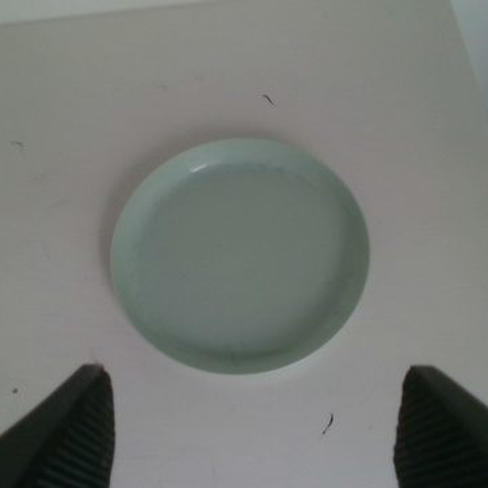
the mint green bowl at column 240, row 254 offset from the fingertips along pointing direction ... 33.0 centimetres
